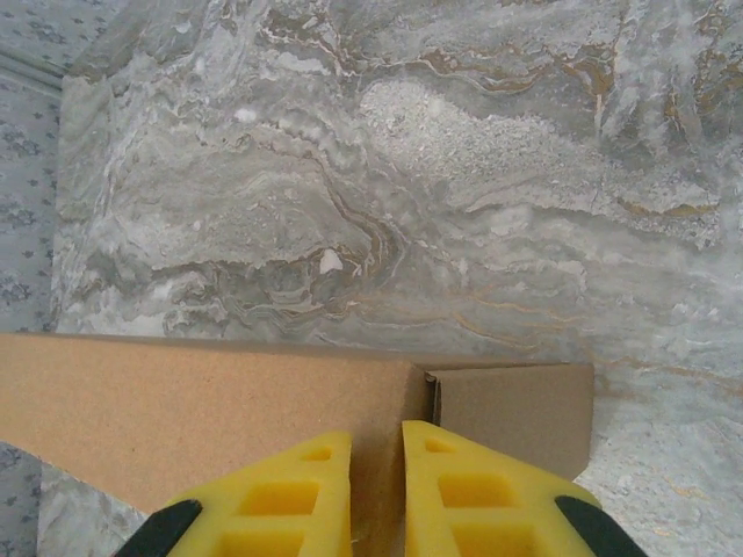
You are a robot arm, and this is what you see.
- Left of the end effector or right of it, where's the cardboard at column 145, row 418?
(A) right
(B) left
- B
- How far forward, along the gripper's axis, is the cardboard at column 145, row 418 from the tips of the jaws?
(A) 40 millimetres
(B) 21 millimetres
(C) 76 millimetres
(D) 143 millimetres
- A
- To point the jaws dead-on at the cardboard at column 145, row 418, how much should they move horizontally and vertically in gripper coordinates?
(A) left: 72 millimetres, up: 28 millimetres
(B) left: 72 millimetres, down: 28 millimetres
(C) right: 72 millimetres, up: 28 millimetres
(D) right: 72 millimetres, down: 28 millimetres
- B
